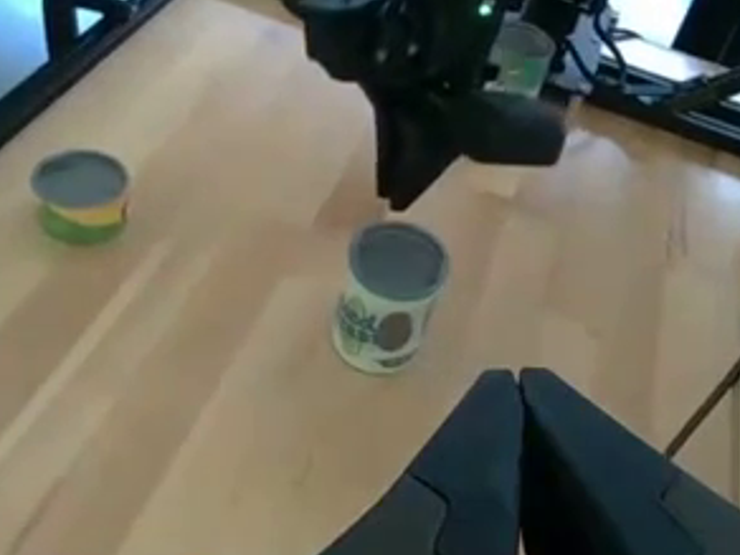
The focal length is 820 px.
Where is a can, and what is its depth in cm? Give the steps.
Location: (82, 178)
Edge pixels: (39, 197), (125, 197)
Apparent size = 125 - 39 = 86 px
Real size ≈ 5.7 cm
Depth = focal length · real size / apparent size = 820 · 5.7 / 86 = 54.3 cm
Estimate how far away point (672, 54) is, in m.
0.940
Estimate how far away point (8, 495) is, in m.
0.448
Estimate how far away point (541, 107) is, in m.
0.440
